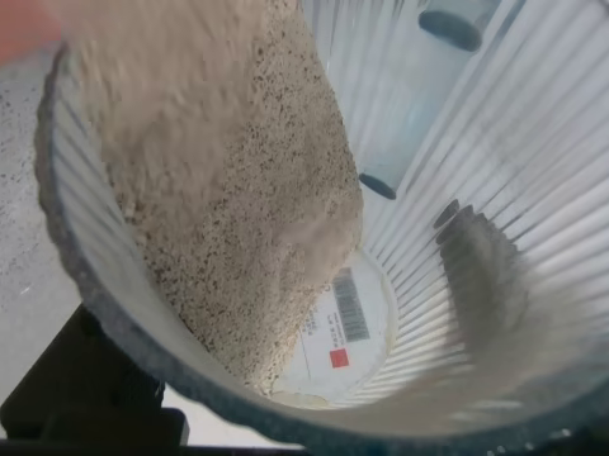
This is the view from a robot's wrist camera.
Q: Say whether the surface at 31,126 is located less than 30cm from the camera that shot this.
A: yes
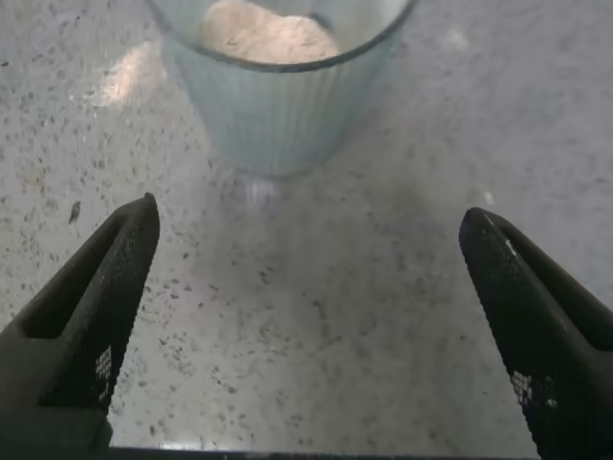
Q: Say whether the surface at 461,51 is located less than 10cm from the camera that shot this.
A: no
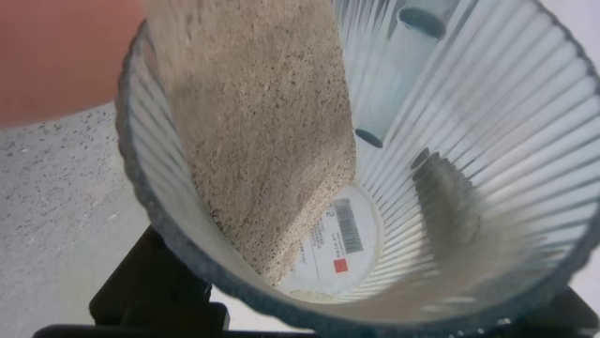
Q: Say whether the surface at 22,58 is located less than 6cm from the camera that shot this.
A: no
